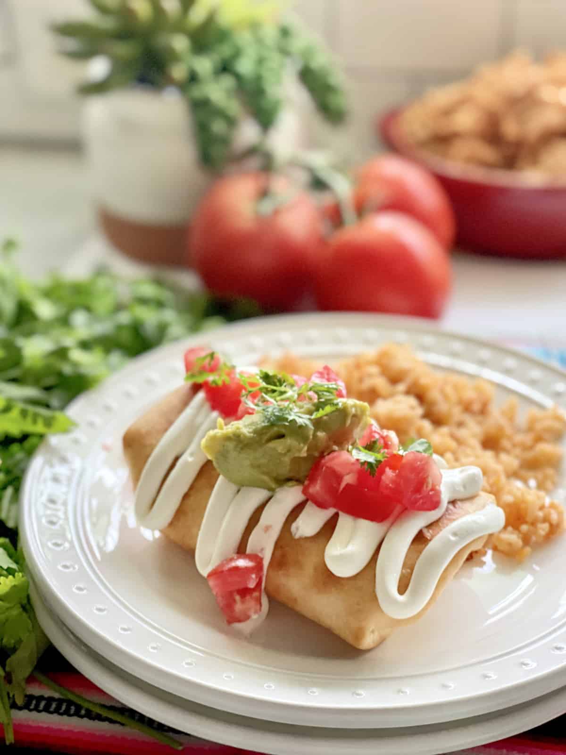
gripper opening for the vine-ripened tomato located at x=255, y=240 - 71 millimeters
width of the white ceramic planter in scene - 123 millimeters
